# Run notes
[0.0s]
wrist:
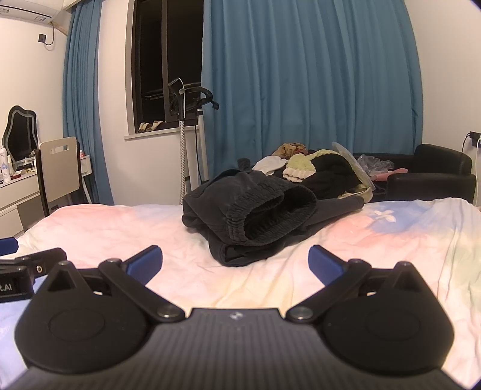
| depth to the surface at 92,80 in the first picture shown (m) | 1.48 |
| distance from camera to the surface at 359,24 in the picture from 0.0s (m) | 1.10 |
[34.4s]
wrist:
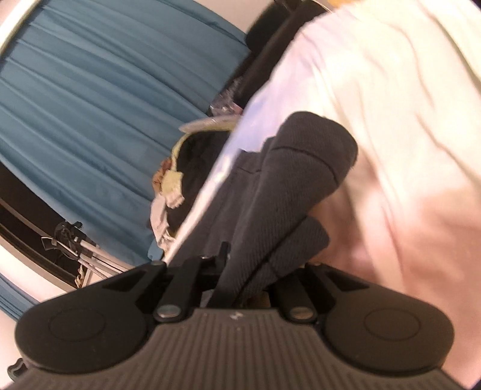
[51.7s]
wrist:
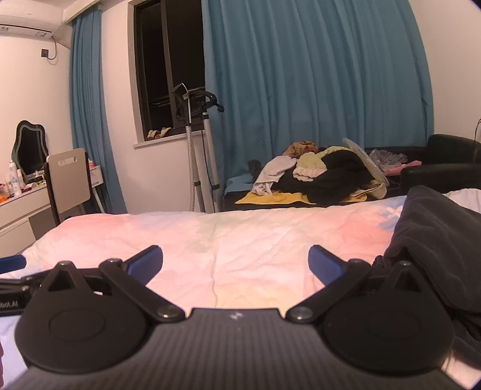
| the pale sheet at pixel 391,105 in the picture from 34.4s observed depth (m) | 0.14 |
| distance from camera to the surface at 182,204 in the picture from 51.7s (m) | 1.79 |
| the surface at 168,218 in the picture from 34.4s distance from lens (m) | 1.03 |
